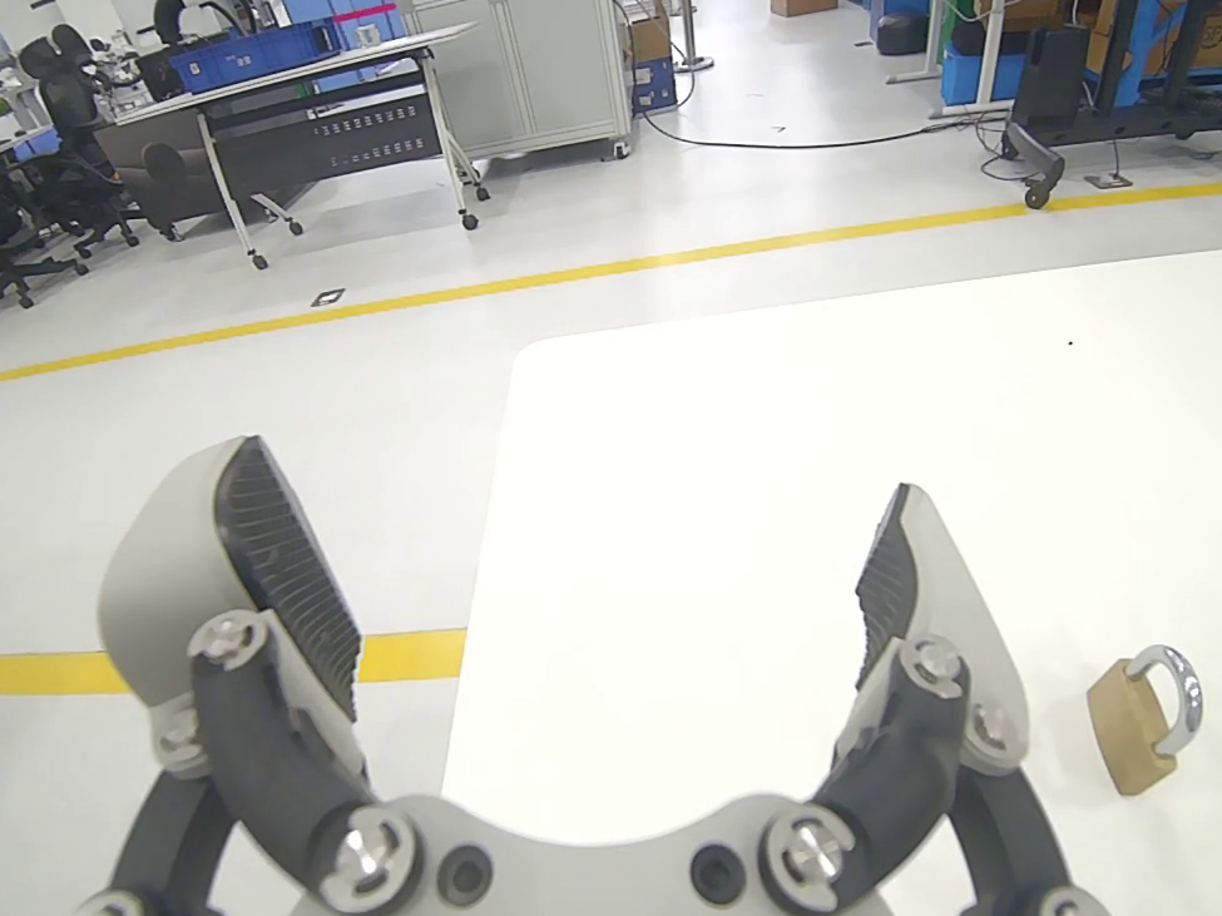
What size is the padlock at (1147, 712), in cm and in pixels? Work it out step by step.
Actual span ≈ 4.3 cm
Edges: (1124, 659), (1173, 770)
Span in pixels = √((1173 − 1124)² + (770 − 659)²) = 121 px
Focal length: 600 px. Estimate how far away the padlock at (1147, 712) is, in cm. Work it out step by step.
Distance = focal length × actual span ÷ span in pixels = 600 × 4.3 ÷ 121 = 21.3 cm
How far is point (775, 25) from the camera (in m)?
4.532
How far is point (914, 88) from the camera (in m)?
2.956
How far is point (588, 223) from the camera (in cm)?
243.9
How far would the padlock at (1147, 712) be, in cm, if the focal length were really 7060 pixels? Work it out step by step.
Distance = focal length × actual span ÷ span in pixels = 7060 × 4.3 ÷ 121 = 250.9 cm
